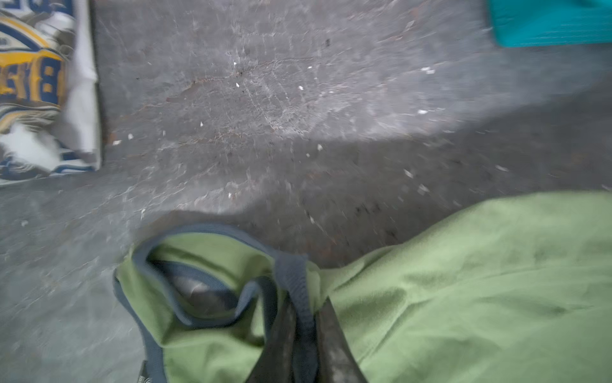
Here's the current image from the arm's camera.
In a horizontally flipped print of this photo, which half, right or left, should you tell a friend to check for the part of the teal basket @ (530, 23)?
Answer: left
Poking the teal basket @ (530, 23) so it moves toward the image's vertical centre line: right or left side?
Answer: right
